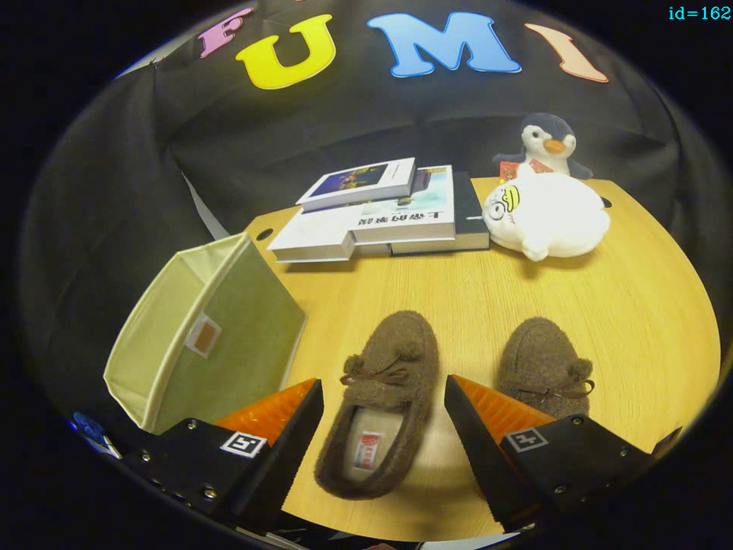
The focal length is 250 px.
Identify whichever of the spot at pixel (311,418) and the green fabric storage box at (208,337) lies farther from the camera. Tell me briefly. The green fabric storage box at (208,337) is more distant.
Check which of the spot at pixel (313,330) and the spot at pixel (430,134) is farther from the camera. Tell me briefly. The spot at pixel (430,134), I'd say.
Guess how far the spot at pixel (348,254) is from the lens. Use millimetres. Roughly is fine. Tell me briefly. It's roughly 388 mm from the lens.
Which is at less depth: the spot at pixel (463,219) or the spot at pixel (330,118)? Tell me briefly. The spot at pixel (463,219) is closer.
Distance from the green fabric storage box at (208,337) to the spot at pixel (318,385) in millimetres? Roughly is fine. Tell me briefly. Roughly 140 mm in a straight line.
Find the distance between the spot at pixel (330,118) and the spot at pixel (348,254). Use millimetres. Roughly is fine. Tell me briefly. Roughly 518 mm in a straight line.
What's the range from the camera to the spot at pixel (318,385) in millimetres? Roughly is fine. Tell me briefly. Somewhere near 130 mm.
